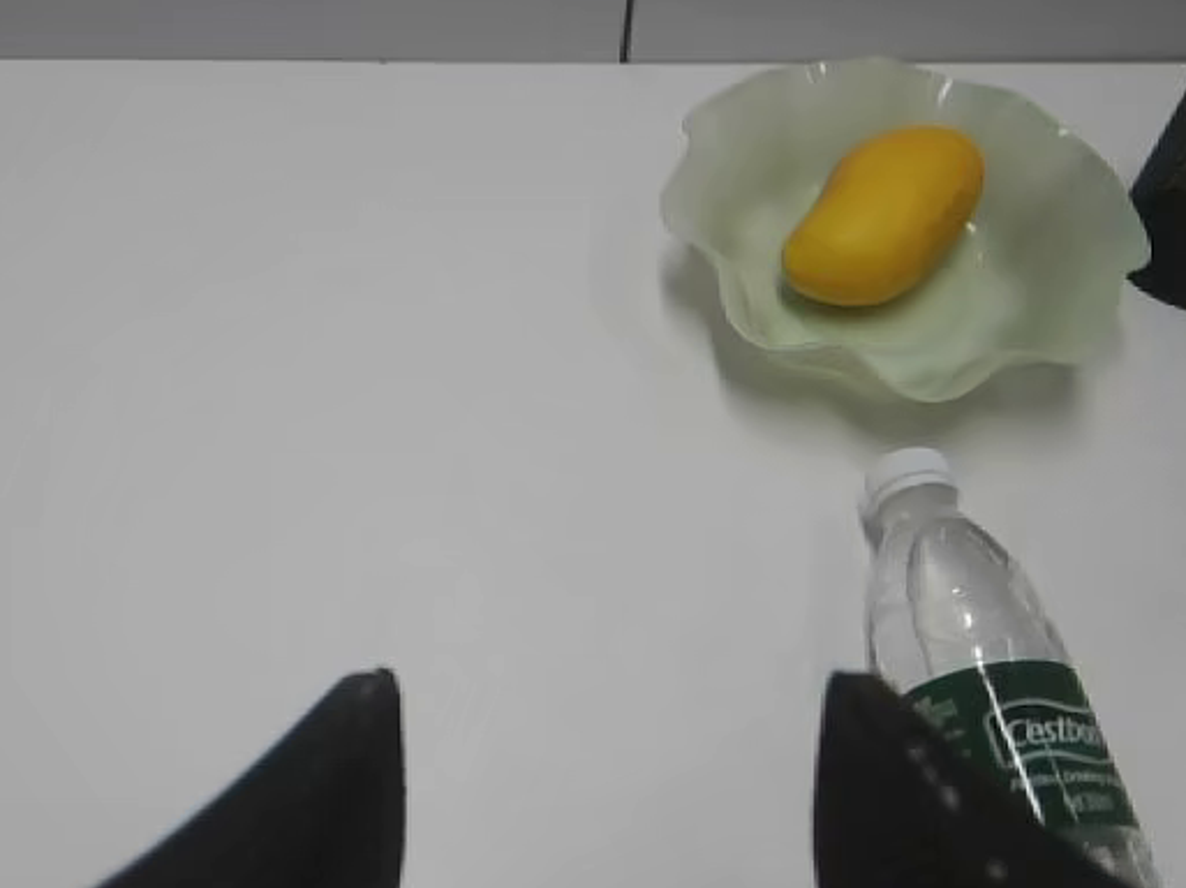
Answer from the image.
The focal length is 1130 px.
To grasp the mango seen at (x=898, y=200), the gripper must open about 6.3 cm.
For the bottle seen at (x=965, y=641) versus the mango seen at (x=898, y=200), closer to the camera is the bottle.
The actual distance between the bottle seen at (x=965, y=641) and the mango seen at (x=898, y=200) is close to 22.3 cm.
